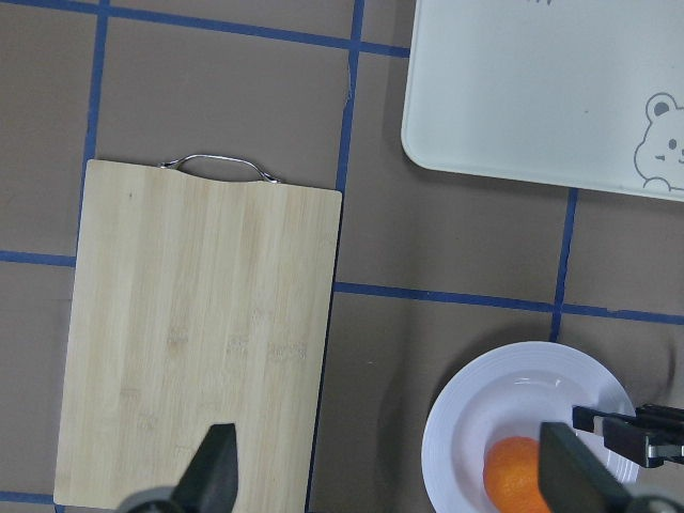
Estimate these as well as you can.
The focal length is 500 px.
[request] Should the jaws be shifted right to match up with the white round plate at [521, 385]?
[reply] yes
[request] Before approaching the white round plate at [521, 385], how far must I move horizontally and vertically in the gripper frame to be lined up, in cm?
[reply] right: 16.4 centimeters / down: 10.9 centimeters
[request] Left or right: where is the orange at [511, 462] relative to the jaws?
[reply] right
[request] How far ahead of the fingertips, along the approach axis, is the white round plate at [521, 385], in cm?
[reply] 33.4 centimeters
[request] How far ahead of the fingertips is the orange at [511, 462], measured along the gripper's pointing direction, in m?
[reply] 0.301 meters
